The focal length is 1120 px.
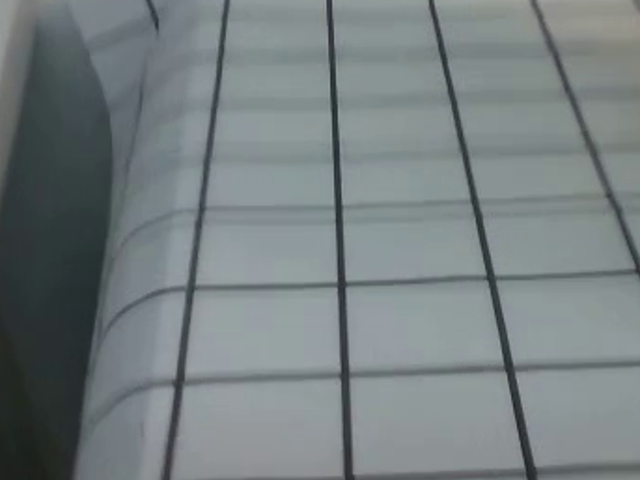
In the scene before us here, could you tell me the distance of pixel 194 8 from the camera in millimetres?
536

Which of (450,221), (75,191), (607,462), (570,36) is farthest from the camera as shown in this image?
(75,191)

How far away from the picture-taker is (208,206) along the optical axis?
41.4 cm

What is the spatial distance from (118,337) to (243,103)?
137mm

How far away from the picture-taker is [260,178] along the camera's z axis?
0.43m

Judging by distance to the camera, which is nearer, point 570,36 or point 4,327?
point 570,36

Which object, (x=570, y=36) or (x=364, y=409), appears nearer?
(x=364, y=409)

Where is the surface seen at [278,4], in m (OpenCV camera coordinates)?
(-0.020, -0.113, 0.538)

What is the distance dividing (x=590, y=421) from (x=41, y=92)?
370 millimetres

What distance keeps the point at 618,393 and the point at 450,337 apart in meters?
0.05

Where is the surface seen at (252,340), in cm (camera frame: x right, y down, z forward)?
(-2.1, 3.2, 35.7)

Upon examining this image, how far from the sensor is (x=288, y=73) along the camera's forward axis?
0.49 metres

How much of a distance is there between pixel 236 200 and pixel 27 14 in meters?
0.20

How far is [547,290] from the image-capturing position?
373 millimetres

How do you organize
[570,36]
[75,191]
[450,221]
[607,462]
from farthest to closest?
[75,191]
[570,36]
[450,221]
[607,462]

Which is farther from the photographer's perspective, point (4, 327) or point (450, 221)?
point (4, 327)

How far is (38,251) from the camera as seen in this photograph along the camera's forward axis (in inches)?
25.90

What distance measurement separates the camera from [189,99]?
1.554 feet

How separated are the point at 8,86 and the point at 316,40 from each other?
0.14 m

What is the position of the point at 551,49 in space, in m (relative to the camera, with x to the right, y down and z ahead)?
(0.104, -0.086, 0.502)

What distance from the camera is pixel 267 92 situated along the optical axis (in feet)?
1.56

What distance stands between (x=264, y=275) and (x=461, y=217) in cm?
7.6

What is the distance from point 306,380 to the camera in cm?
34.4
